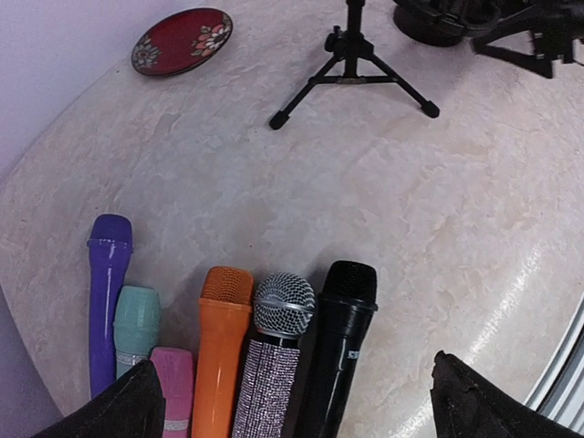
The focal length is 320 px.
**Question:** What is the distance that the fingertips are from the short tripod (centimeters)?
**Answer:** 31.1

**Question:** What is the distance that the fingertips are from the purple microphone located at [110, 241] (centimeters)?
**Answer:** 24.9

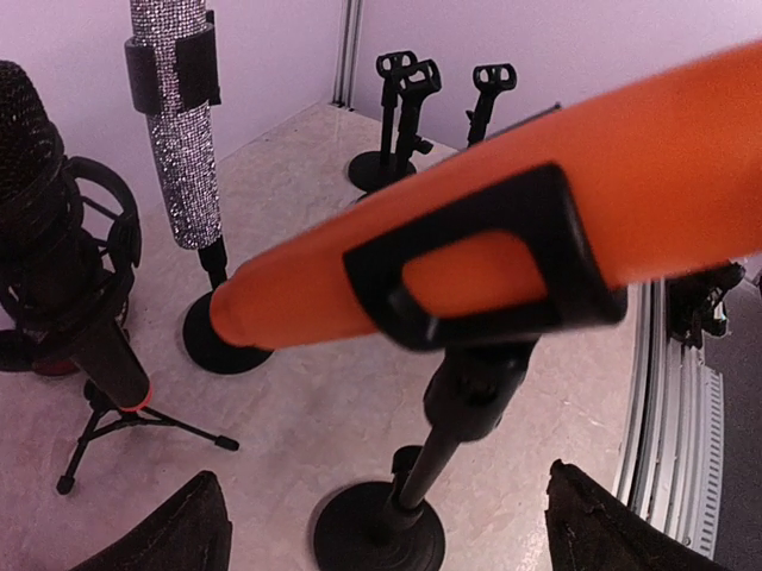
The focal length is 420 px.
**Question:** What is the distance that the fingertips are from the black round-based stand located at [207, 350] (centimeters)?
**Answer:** 36.6

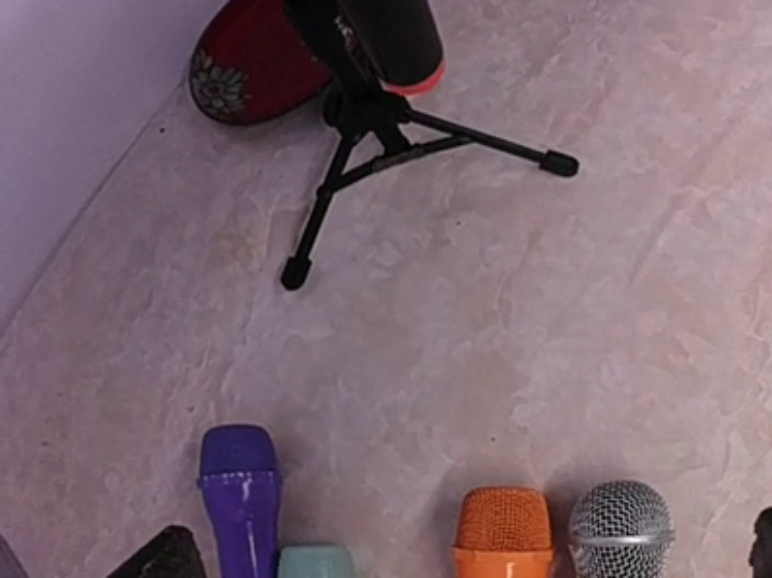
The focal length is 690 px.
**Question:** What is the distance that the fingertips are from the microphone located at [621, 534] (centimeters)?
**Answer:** 20.5

